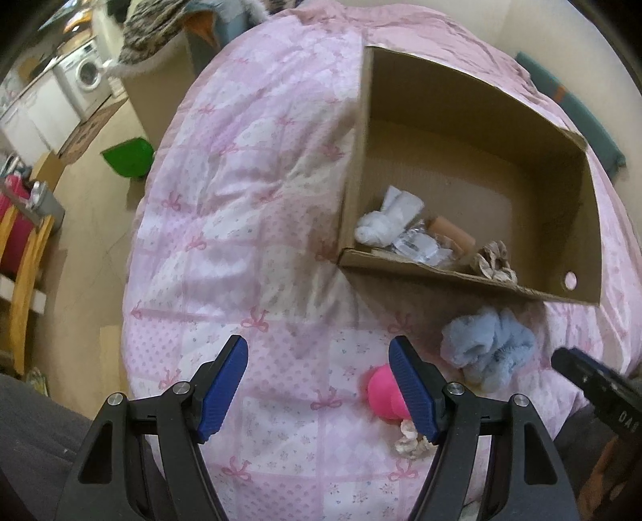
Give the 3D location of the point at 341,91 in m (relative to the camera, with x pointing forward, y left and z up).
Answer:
(0.328, -0.038, 0.300)

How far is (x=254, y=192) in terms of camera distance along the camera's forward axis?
0.790 ft

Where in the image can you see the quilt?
(249, 224)

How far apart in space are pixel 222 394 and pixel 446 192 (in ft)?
0.87

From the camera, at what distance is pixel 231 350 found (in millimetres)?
102

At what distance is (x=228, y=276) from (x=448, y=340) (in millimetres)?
184

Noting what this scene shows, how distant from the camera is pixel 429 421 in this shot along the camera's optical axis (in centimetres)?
6.3

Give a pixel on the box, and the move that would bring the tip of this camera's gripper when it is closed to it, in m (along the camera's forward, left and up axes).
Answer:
(461,160), offset (0.103, -0.168, 0.167)

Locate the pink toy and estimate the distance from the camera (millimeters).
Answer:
(384, 395), 158 millimeters

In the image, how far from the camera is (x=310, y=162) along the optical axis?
25.9 cm

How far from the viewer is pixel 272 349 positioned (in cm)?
18.9

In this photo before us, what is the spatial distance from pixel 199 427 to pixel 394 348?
0.09m

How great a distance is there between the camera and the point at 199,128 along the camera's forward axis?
240mm

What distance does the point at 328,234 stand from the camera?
224mm

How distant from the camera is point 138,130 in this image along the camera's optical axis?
1.04 metres

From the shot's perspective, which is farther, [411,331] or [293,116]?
[293,116]

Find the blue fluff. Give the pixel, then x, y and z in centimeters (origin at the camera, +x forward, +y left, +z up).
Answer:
(487, 349), at (14.7, -12.6, -5.7)

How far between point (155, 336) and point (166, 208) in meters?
0.14

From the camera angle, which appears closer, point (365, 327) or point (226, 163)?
point (365, 327)

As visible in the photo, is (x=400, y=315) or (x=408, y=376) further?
(x=400, y=315)

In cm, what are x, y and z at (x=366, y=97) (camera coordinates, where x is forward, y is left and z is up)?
(13.5, -3.3, 11.9)
